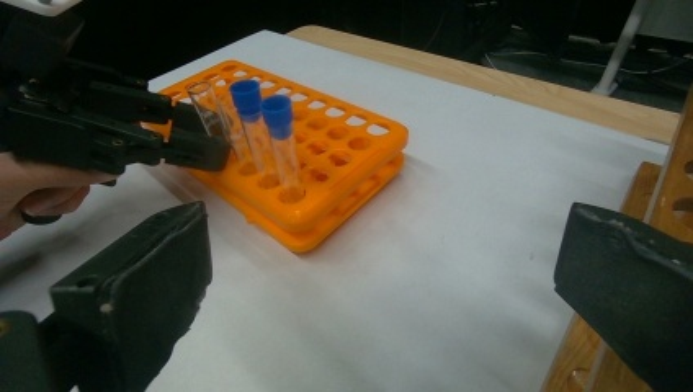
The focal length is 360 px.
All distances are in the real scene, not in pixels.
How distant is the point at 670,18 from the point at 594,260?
1683 millimetres

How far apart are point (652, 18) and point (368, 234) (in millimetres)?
1592

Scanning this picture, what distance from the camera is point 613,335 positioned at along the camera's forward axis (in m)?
0.072

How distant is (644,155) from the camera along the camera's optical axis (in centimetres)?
29.5

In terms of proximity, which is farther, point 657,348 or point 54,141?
point 54,141

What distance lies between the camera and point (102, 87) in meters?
0.231

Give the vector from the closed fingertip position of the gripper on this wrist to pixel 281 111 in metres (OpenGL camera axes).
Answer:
(-0.041, 0.048, -0.065)

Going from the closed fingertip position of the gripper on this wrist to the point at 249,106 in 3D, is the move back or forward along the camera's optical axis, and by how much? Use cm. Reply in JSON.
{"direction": "forward", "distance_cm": 7.8}

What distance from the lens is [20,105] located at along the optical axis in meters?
0.183

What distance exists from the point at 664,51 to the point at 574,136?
1.846 m

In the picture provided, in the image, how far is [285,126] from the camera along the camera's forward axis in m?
0.185

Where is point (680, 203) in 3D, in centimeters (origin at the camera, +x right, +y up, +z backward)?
(14.3, -0.3, -15.1)

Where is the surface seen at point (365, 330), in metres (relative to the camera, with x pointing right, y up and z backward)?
(0.011, -0.080, -0.210)

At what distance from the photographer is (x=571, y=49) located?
1.761 m

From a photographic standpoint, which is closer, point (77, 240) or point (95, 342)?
point (95, 342)

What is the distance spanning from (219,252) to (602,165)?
31.3 cm

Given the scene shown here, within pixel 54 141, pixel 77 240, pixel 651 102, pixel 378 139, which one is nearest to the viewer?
pixel 54 141

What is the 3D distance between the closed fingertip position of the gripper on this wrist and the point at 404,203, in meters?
0.172

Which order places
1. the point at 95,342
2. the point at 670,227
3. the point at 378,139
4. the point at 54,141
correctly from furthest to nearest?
the point at 378,139 > the point at 54,141 > the point at 670,227 > the point at 95,342

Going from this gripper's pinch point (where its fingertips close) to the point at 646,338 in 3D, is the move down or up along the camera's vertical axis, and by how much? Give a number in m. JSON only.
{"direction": "down", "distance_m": 0.020}

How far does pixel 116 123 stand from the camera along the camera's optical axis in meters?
0.206

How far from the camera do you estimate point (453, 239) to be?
9.91 inches

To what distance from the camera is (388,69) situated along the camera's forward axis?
1.464 ft

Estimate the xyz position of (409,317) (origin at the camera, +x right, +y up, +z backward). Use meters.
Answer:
(0.038, -0.074, -0.214)

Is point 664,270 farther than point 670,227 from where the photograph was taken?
No

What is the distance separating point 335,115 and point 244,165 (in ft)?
0.345

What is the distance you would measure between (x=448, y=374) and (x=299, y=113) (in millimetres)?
222
